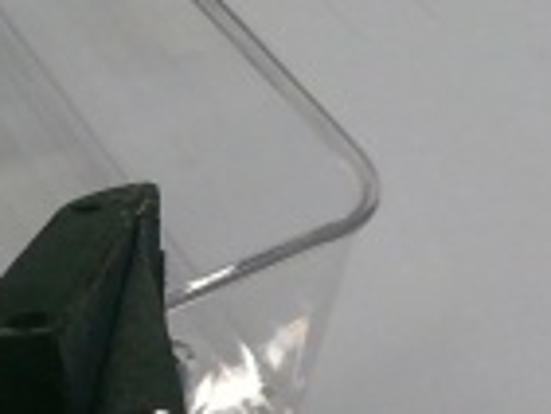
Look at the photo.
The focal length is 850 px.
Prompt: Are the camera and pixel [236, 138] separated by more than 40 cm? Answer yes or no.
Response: no

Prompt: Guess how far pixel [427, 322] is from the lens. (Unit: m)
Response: 0.207 m

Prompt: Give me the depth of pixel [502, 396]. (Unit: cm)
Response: 19.5 cm

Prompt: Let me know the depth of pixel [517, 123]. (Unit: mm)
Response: 263 mm

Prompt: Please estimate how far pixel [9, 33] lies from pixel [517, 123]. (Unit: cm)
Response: 15.3 cm

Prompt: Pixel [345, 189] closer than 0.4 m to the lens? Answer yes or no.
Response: yes

